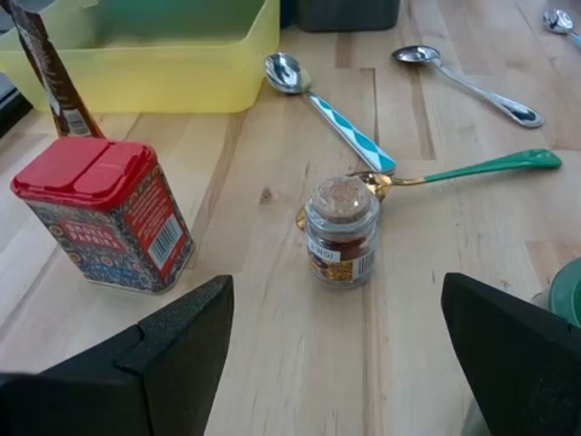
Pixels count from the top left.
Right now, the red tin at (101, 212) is thirteen centimetres from the gripper tips.
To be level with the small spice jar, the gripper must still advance nine centimetres.
